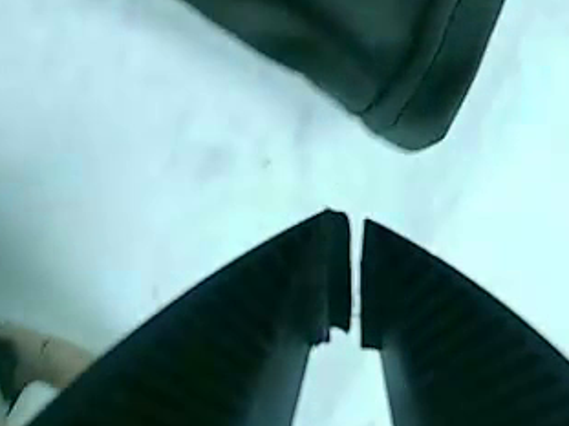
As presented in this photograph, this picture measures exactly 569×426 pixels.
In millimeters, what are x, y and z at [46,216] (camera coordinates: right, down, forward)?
(-66, 0, 246)

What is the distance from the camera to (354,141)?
22.8 cm

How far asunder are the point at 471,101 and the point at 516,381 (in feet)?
0.439

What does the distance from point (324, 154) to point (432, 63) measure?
0.042m

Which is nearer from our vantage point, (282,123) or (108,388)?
(108,388)

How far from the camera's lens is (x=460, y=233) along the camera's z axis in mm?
238

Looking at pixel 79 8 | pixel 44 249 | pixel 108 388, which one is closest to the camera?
pixel 108 388

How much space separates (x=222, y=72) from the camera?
0.730 ft

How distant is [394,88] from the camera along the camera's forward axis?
20.9 centimetres

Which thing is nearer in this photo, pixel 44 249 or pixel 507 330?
pixel 507 330

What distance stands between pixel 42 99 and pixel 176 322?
0.445 ft

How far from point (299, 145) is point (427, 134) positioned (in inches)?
1.44

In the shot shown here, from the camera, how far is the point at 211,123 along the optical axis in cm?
22.9

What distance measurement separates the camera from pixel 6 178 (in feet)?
0.793

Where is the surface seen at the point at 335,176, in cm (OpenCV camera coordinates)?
(1.4, -1.0, 23.3)

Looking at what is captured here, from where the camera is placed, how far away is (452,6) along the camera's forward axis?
0.202m

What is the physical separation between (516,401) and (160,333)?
4.5 cm

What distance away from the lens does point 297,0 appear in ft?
0.665

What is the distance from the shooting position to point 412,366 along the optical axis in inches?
4.11

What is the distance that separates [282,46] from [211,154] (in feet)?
0.135

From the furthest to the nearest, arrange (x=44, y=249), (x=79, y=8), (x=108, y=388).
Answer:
(x=44, y=249) > (x=79, y=8) > (x=108, y=388)

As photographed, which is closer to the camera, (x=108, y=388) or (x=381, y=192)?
(x=108, y=388)

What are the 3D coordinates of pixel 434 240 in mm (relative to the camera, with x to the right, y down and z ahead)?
(44, 8, 240)
